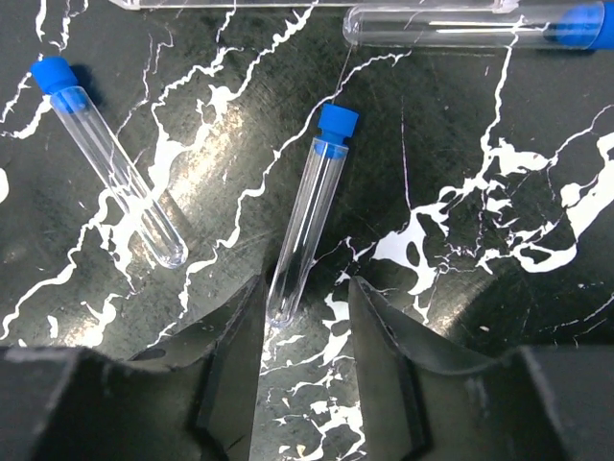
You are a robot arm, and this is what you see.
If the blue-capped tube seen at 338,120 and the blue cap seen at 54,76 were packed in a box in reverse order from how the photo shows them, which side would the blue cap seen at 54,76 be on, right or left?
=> right
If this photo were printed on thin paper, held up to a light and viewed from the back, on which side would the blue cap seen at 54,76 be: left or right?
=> right
